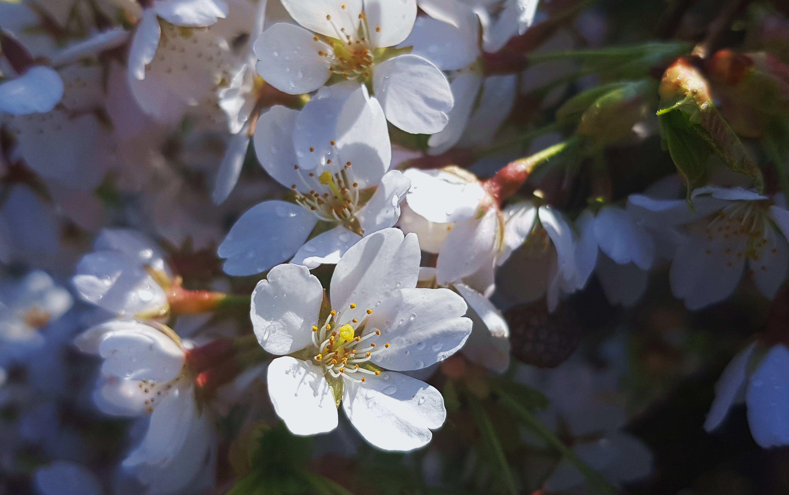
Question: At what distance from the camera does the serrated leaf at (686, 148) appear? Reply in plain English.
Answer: The serrated leaf at (686, 148) is at a depth of 0.131 m.

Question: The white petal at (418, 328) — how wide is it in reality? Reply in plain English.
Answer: The white petal at (418, 328) measures 0.011 m across.

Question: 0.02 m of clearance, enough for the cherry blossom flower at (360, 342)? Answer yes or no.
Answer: no

